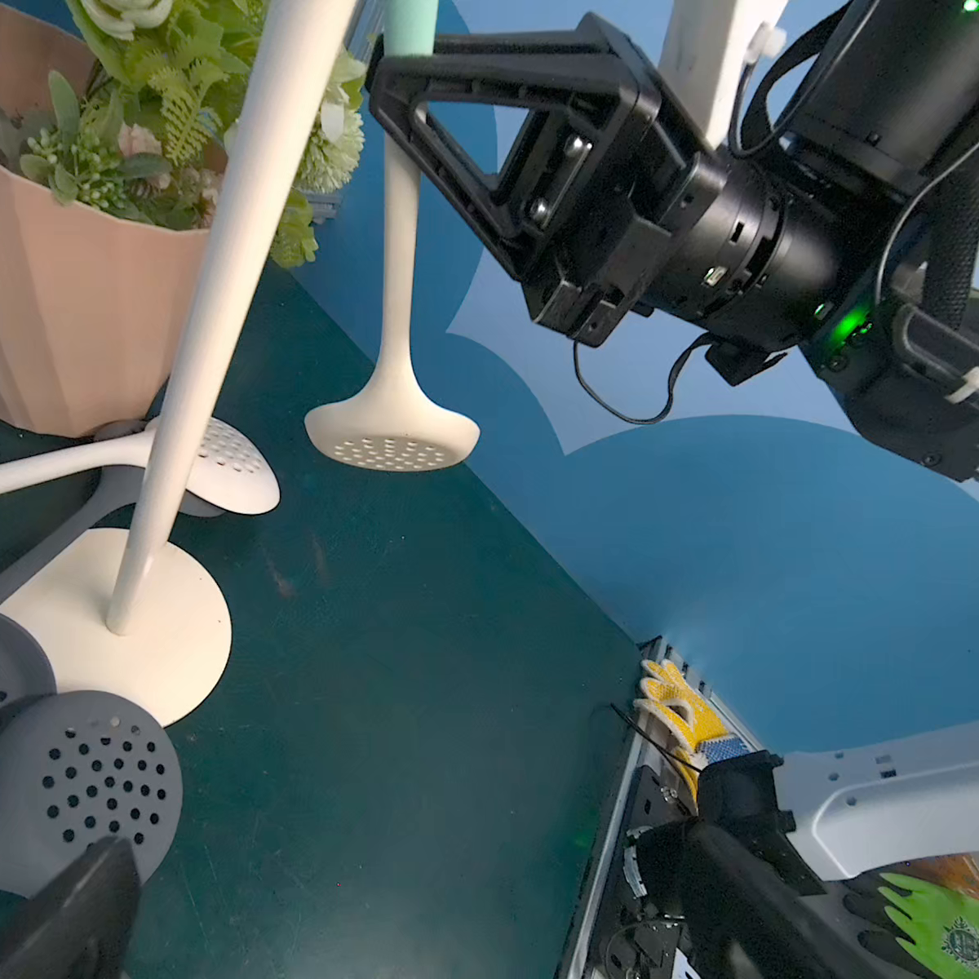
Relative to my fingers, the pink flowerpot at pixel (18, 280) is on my left.
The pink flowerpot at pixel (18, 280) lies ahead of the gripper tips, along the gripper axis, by 25.6cm.
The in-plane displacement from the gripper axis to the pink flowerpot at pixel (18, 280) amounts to 20.9cm left and 6.7cm up.
